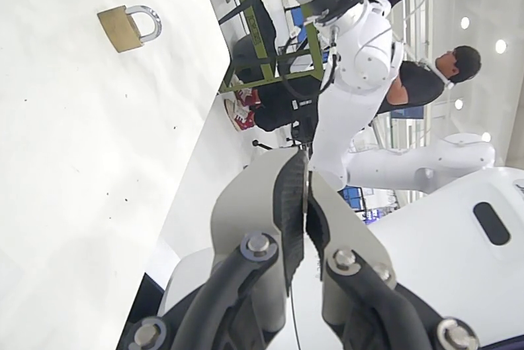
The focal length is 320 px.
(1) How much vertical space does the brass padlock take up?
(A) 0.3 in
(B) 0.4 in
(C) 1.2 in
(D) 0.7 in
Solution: C
